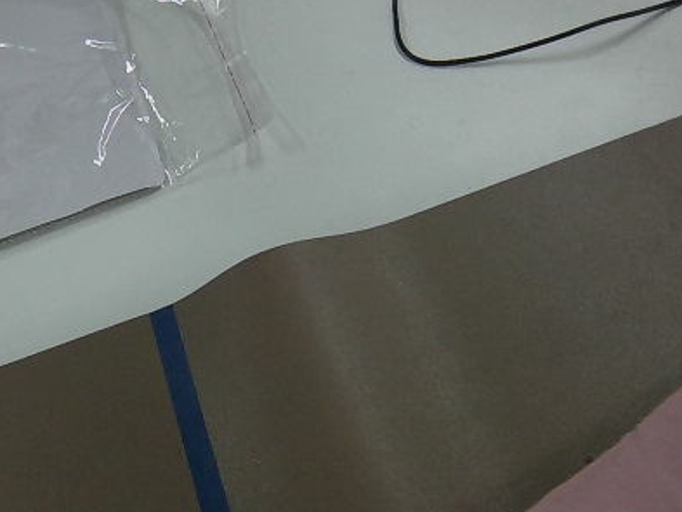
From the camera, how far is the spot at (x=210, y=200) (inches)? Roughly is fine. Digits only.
19
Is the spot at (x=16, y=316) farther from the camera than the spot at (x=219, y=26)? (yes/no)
No.
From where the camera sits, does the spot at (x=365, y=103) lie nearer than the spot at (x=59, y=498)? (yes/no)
No.
